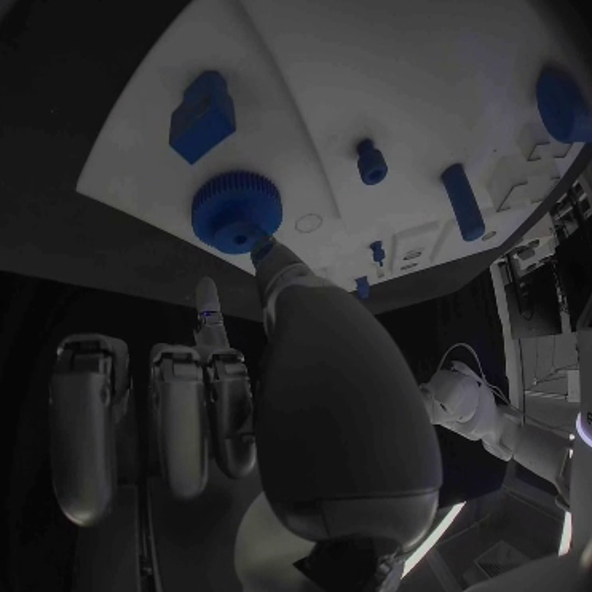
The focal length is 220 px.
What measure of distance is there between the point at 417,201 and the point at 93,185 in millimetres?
215

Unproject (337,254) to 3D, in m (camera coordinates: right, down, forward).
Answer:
(0.048, -0.038, 0.244)

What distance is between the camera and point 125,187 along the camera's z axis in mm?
92

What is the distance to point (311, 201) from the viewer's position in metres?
0.15

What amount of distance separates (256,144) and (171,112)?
0.04 m

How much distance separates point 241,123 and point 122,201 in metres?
0.08

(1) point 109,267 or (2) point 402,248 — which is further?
(2) point 402,248

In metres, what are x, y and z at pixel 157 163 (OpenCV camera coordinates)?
(-0.069, -0.058, 0.089)

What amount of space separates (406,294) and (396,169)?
48.3 cm

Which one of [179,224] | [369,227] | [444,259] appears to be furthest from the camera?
[444,259]

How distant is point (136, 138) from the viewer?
0.238ft

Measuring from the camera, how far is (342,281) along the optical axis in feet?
1.09

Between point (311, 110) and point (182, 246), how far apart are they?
142 mm

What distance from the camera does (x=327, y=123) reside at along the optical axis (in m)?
0.08

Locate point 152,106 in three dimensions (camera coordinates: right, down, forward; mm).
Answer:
(-56, -67, 64)

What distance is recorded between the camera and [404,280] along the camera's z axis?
0.40 metres

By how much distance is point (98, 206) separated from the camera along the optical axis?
97 millimetres

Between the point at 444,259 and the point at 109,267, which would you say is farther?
the point at 444,259

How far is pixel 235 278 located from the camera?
0.25m

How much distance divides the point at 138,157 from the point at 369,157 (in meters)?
0.11

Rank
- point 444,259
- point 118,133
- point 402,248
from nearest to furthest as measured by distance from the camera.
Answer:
point 118,133, point 402,248, point 444,259

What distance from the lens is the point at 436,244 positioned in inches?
9.95
